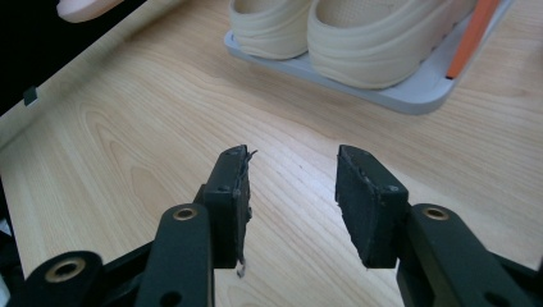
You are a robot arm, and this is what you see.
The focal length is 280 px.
Of point (105, 41) and point (334, 149), the one sitting further away is point (105, 41).
Straight-line distance, point (40, 211) to point (334, 149): 0.298 metres.
Point (424, 72) and point (453, 269) sit about 0.193 metres from each other.
Point (453, 269) appears at a camera distance of 0.052 metres.
The picture puts point (27, 259) at a depth of 0.252 metres.
Of the two, point (40, 211) and point (424, 72), the one nearest the camera is point (424, 72).
Point (342, 60) sits 0.193 metres from the camera.
Straight-line distance, point (342, 60) to point (27, 259): 0.320 metres.
